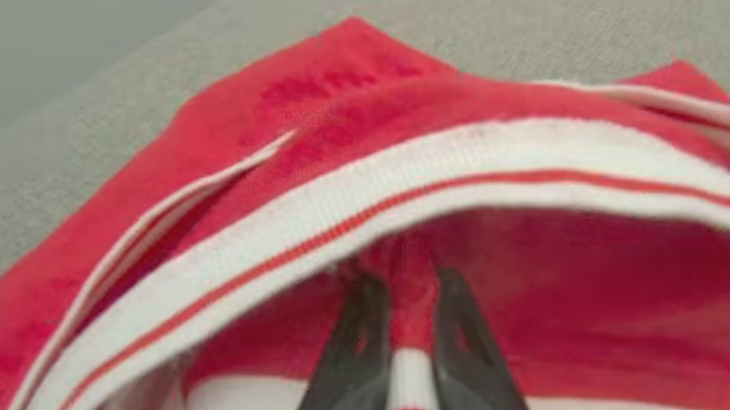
<question>Range to pixel (132, 10)? (Unit: centimetres)</question>
<answer>About 57.6 centimeters.</answer>
<question>How far is pixel (22, 83) located from pixel (152, 121)? (Unit: centimetres)</question>
<answer>About 37.7 centimeters.</answer>
<question>For the log: distance between pixel (96, 93) and pixel (19, 82)? (Unit: centimetres)</question>
<answer>About 34.0 centimeters.</answer>
<question>Depth estimate for pixel (96, 93), please. (Unit: centimetres)</question>
<answer>About 24.1 centimeters.</answer>
<question>Does pixel (152, 121) fall at a range of less than 14 centimeters from the camera? Reply YES or NO.</question>
<answer>NO.</answer>
